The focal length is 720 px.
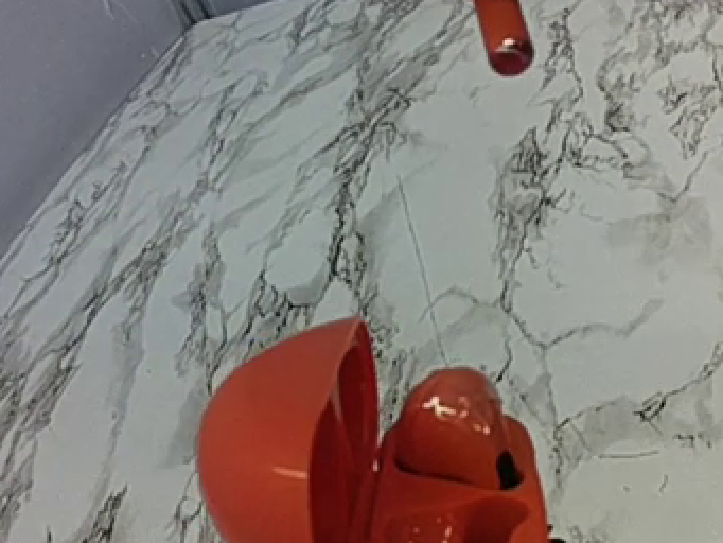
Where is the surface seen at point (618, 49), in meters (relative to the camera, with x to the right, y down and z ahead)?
(0.163, -0.141, 0.422)

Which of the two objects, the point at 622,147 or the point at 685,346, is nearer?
the point at 685,346

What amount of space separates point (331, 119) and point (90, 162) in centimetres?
29.5

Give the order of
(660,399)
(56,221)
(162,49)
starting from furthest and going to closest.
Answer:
(162,49) > (56,221) > (660,399)

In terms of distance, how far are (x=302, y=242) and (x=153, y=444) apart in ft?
0.485

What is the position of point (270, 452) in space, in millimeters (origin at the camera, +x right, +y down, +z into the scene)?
(-9, 18, 71)

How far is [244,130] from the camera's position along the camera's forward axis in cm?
56.6

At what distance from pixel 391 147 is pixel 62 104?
446mm

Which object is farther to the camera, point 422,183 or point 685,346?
point 422,183

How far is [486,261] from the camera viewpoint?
35.2 cm

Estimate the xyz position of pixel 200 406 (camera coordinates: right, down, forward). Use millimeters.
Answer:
(-87, 72, 374)

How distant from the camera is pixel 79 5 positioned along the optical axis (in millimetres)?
732

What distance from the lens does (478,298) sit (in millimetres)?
339

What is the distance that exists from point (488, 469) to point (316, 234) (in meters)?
0.353

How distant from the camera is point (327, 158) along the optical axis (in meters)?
0.481

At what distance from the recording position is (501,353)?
1.021 ft

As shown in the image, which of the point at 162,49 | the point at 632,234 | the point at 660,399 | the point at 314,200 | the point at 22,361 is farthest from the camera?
the point at 162,49

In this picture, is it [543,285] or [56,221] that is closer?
[543,285]

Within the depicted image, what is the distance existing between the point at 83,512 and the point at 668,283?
1.044 ft

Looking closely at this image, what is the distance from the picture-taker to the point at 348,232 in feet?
1.371

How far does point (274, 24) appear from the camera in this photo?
0.703 metres

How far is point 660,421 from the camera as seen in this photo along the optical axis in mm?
254
